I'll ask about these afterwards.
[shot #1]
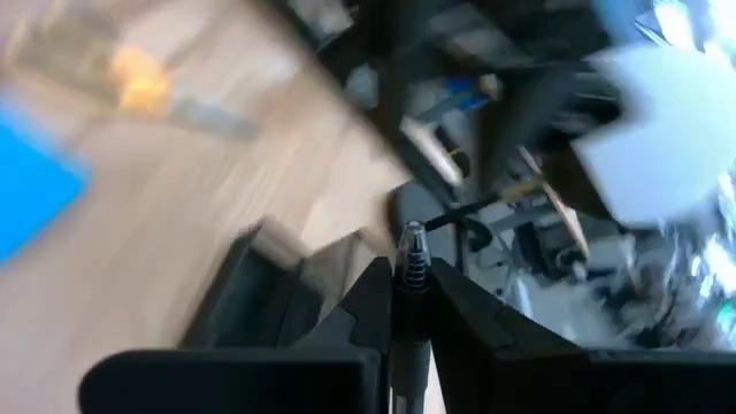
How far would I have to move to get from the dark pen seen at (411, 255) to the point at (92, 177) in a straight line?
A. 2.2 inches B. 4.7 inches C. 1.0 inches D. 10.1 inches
D. 10.1 inches
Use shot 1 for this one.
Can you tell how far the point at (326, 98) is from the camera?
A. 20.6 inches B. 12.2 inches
A. 20.6 inches
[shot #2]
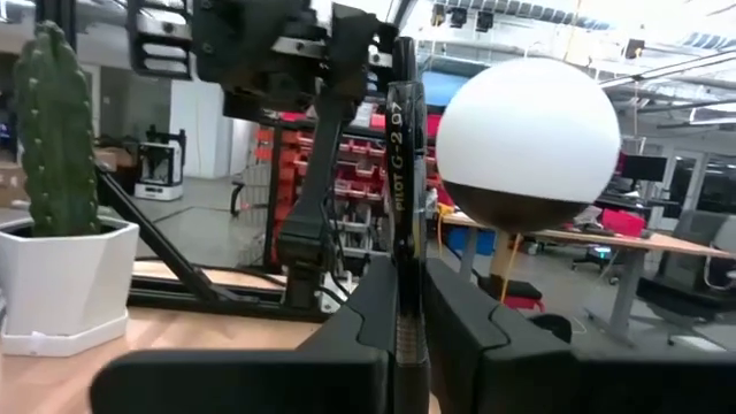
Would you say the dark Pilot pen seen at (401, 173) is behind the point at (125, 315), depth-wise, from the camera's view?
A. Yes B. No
B. No
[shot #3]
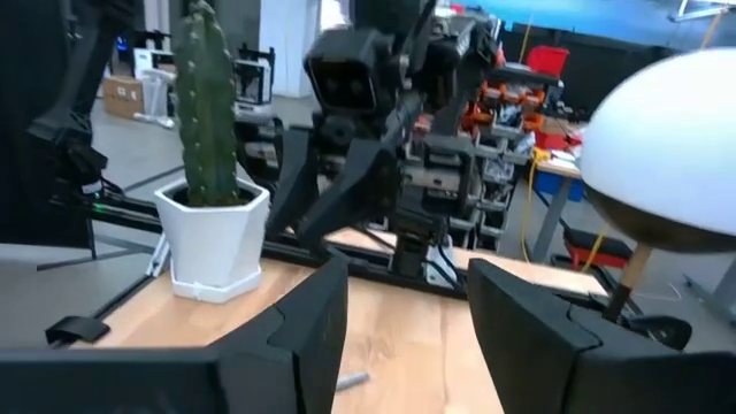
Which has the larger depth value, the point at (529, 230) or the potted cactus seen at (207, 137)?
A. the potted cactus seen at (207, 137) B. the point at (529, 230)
B. the point at (529, 230)
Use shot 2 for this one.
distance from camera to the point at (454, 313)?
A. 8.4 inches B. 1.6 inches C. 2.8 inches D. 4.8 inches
C. 2.8 inches
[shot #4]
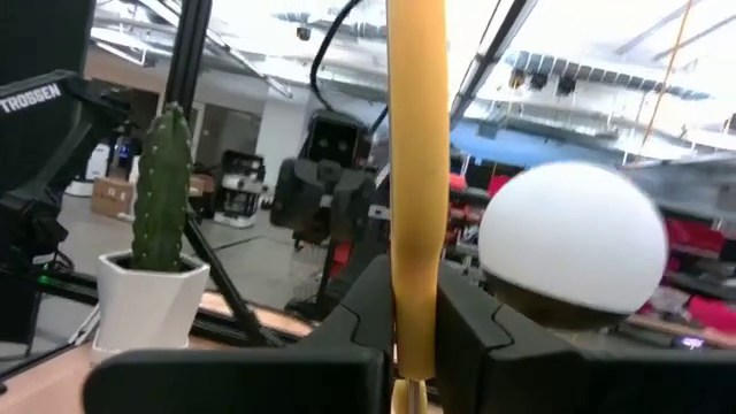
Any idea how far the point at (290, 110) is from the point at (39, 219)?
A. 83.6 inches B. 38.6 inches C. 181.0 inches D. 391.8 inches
C. 181.0 inches
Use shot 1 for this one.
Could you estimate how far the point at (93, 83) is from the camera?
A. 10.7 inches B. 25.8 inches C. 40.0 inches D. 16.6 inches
A. 10.7 inches
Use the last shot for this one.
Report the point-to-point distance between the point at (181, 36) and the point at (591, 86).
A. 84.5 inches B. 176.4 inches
B. 176.4 inches
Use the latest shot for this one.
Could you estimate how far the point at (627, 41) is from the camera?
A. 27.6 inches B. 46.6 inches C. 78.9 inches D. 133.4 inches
D. 133.4 inches
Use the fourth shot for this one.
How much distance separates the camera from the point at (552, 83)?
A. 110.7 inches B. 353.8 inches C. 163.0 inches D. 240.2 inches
C. 163.0 inches
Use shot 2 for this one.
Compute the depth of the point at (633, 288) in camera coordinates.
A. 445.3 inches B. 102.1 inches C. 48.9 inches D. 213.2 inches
B. 102.1 inches
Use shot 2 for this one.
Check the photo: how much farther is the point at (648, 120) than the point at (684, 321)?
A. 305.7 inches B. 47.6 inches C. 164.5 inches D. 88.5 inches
D. 88.5 inches
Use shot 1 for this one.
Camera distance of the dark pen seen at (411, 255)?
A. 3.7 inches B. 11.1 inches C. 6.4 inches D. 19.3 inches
A. 3.7 inches
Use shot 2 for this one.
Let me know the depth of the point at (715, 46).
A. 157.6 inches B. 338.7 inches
A. 157.6 inches
